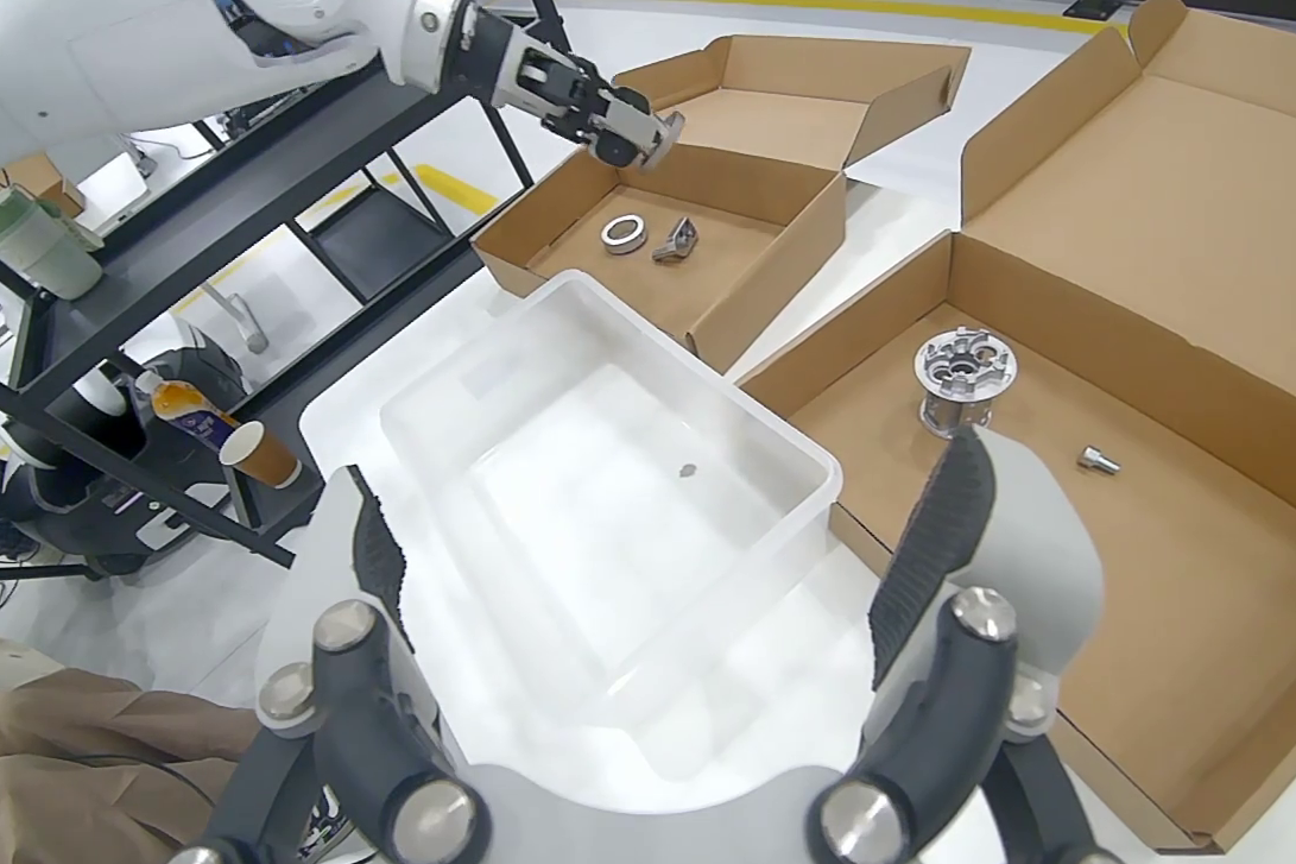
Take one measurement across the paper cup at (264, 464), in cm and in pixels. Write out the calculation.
Actual size ≈ 11.3 cm
Edges: (232, 434), (287, 485)
Size in pixels = √((287 - 232)² + (485 - 434)²) = 75 px
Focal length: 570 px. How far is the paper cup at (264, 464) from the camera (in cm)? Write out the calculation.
Depth = focal length · actual size / size in pixels = 570 · 11.3 / 75 = 85.9 cm
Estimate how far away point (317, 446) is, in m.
0.588
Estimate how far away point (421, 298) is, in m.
1.109
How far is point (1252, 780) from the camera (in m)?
0.207
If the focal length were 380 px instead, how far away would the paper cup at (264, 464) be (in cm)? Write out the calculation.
Depth = focal length · actual size / size in pixels = 380 · 11.3 / 75 = 57.3 cm
